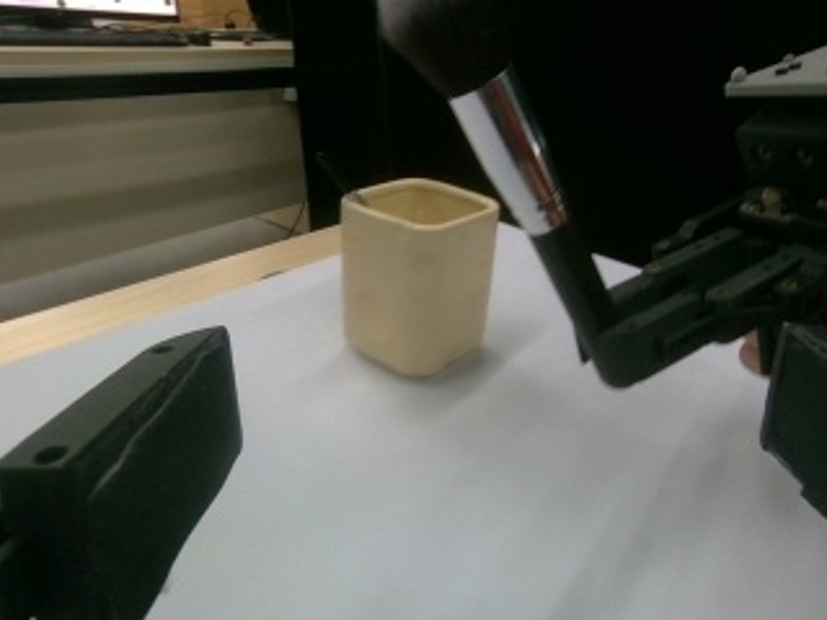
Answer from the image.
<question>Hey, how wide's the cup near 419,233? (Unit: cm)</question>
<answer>approximately 9.5 cm</answer>
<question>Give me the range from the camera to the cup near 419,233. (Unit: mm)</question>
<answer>approximately 315 mm</answer>
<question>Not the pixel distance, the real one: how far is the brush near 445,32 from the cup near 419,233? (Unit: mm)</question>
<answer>approximately 172 mm</answer>
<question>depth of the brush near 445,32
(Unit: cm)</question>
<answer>approximately 14.6 cm</answer>
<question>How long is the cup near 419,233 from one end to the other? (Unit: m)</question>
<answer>approximately 0.138 m</answer>
